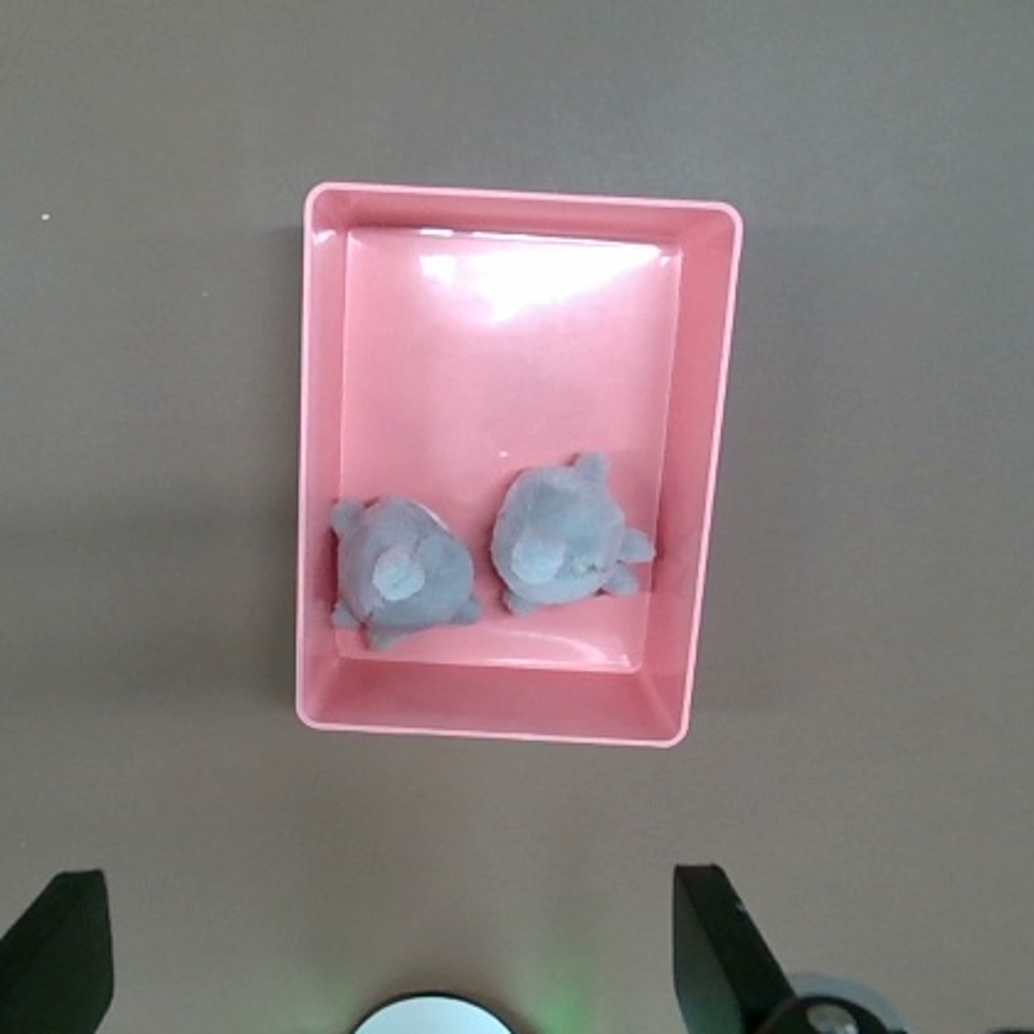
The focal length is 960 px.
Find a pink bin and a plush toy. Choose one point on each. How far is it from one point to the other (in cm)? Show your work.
Pink bin: pixel (489, 334), depth ≈ 63.3 cm
Plush toy: pixel (566, 544), depth ≈ 58.9 cm
Offset in the image plane ≈ 14.6 cm
Depth offset = 63.3 - 58.9 = 4.4 cm
Total distance = √(offset in the image plane² + depth offset²) = √(14.6² + 4.4²) = 15.2 cm
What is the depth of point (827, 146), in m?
0.601
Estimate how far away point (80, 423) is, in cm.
65.1
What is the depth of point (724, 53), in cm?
59.0
